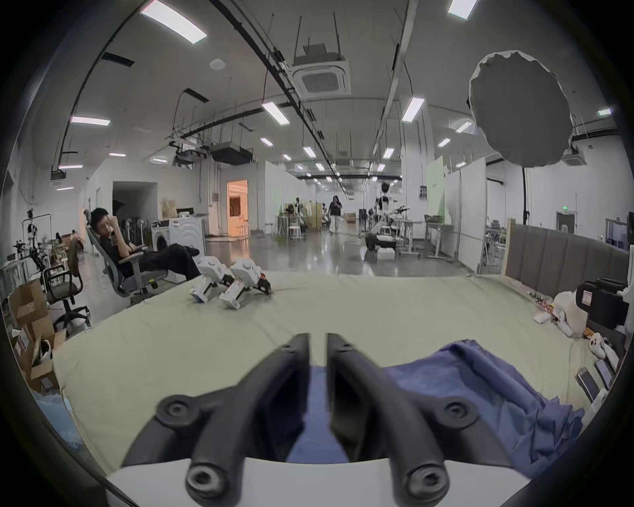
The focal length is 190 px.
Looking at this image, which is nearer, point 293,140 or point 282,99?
point 282,99

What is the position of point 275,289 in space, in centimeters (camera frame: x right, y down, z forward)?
(-19.0, 16.5, 83.4)

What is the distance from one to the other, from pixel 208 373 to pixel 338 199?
729.4cm

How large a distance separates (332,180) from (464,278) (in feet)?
23.54

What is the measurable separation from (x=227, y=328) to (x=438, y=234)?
13.941 feet

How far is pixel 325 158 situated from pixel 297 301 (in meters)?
7.89

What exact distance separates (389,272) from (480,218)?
1677 millimetres

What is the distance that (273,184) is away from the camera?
22.659 ft

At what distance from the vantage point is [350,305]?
682 millimetres

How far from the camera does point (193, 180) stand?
6225mm

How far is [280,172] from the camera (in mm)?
7208

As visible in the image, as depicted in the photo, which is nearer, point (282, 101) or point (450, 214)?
point (450, 214)

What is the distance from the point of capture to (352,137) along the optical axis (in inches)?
264.98

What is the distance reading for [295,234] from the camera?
5753 mm

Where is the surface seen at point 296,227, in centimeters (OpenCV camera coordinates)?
(-63.1, -80.0, 562.1)

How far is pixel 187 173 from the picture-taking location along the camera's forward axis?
594.6 centimetres

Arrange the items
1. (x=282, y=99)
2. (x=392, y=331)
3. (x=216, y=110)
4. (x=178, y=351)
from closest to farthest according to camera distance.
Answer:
(x=178, y=351) → (x=392, y=331) → (x=282, y=99) → (x=216, y=110)

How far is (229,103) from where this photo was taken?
4223 mm

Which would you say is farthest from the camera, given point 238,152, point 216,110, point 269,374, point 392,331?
point 238,152

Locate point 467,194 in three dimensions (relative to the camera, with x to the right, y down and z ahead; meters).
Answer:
(2.560, -1.019, 2.414)

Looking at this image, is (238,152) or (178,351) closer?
(178,351)

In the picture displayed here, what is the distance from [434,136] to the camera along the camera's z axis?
5082mm

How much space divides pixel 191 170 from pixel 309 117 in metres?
5.24
